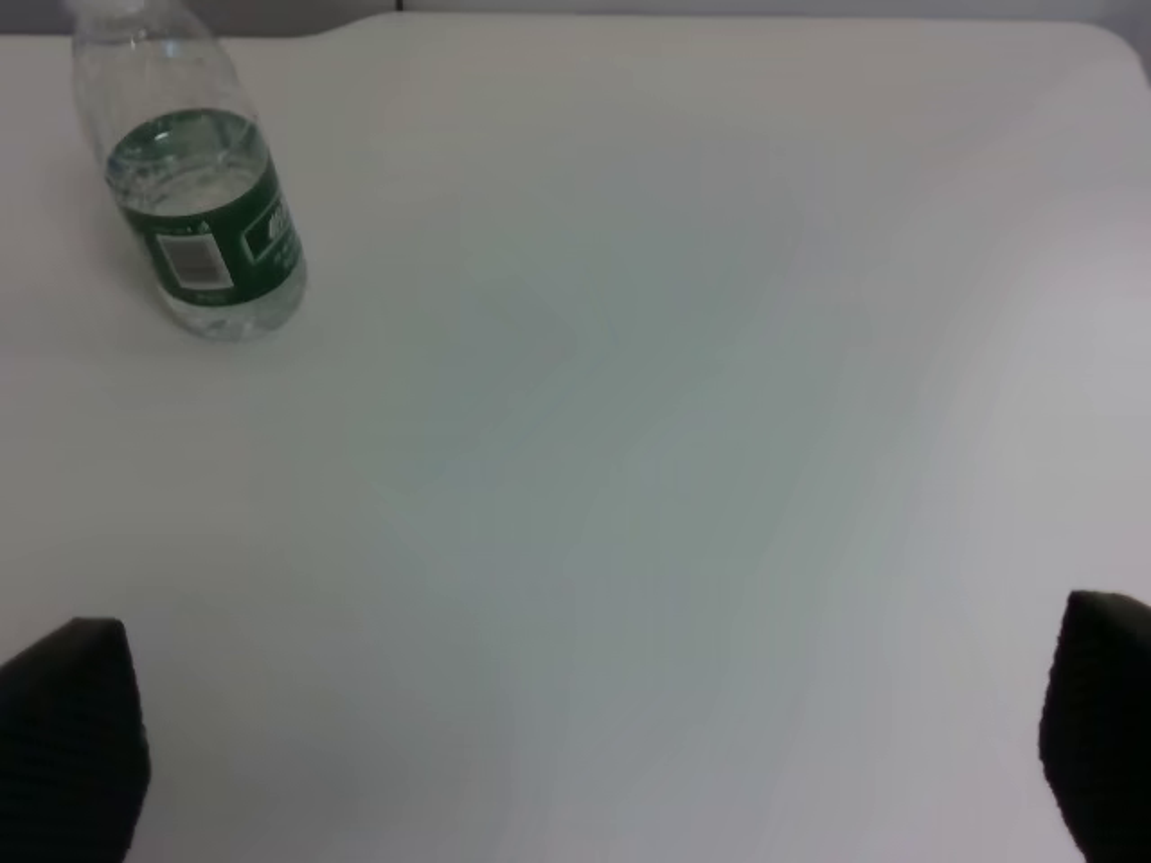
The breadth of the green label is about 2.1in.
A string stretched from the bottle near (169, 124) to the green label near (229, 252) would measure 2.1in.
